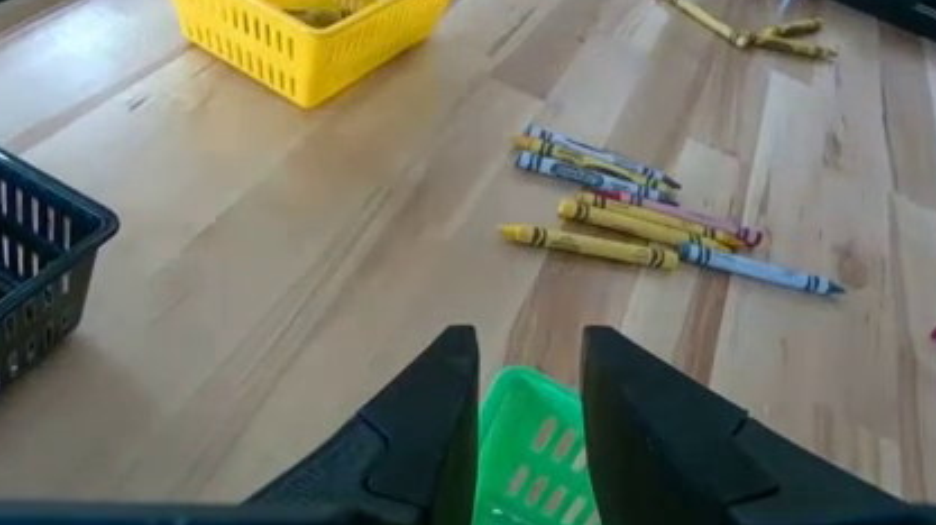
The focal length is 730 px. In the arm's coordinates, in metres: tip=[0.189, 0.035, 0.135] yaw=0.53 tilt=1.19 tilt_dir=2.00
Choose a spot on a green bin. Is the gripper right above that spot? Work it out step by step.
Green bin: pixel (539, 503)
Spot straight below the gripper: below the image
Error right in the image ~ 0.043 m
Error up in the image ~ 0.049 m
Image right, in the arm's axes = (cos(yaw), sin(yaw)) = (cos(0.53), sin(0.53)) = (0.863, 0.506)
Image up, in the arm's axes = (-sin(yaw), cos(yaw)) = (-0.506, 0.863)
Move = error right * image right + error up * image up = 0.043 * (0.863, 0.506) + 0.049 * (-0.506, 0.863) = (0.012, 0.064) m
Target = tip + move = (0.189, 0.035) + (0.012, 0.064) = (0.201, 0.099) m
Distance to move = sqrt(0.012**2 + 0.064**2) = 0.065 m
Lined up (within 0.02 m)? 0.065 >= 0.02, so no
